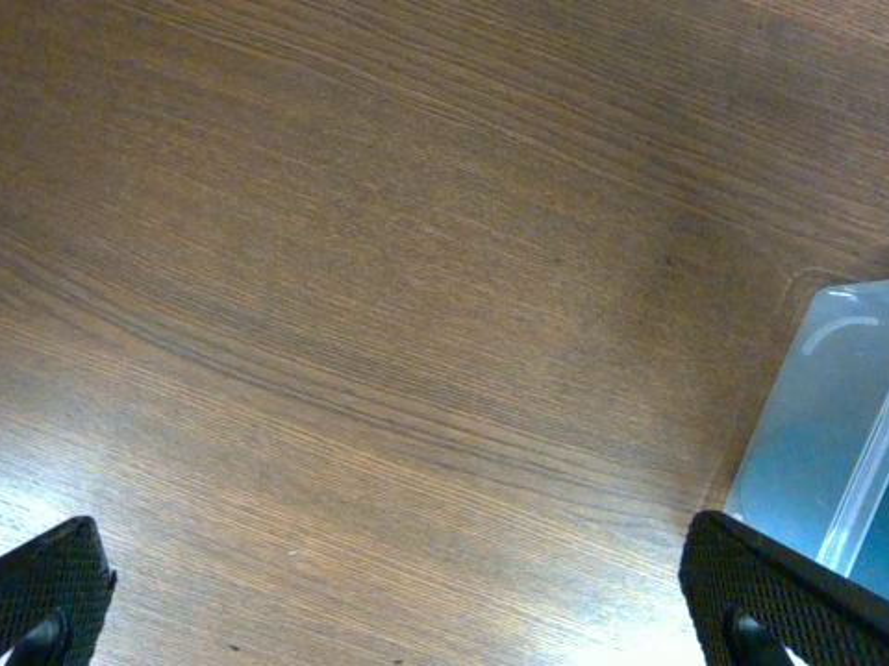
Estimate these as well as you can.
The lateral offset of the container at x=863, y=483 from the gripper fingertips is 156 millimetres right.
The approach depth from the fingertips to the container is about 87 millimetres.
